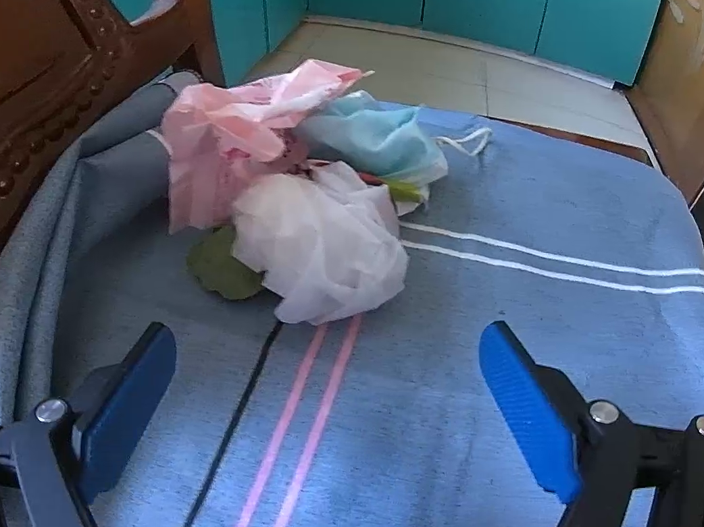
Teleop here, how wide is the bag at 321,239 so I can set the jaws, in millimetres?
~68mm.
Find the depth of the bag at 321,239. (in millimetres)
~155mm.
